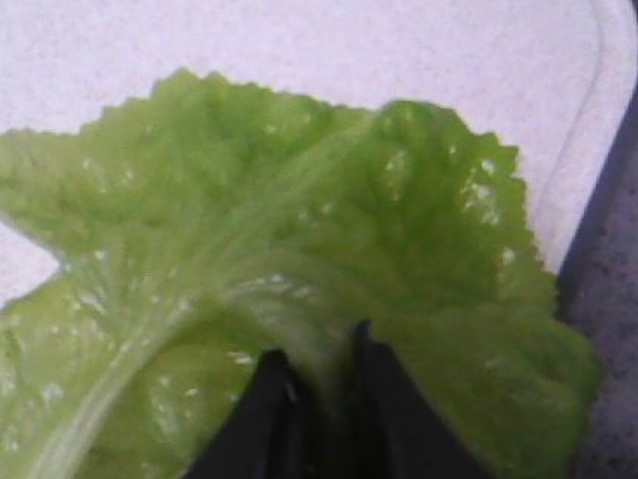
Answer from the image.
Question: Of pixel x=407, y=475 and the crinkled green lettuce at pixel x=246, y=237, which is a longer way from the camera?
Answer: The crinkled green lettuce at pixel x=246, y=237, I'd say.

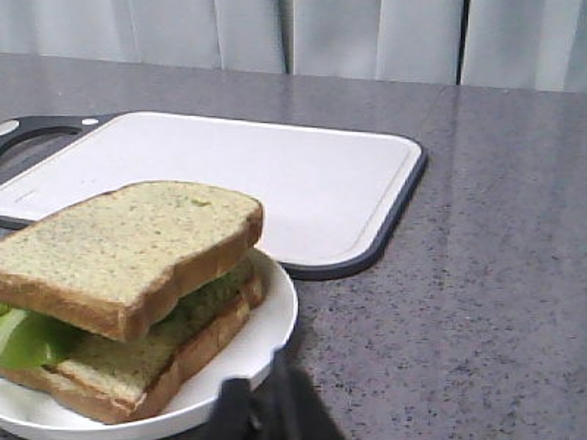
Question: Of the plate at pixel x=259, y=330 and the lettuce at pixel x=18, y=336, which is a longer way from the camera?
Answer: The plate, I'd say.

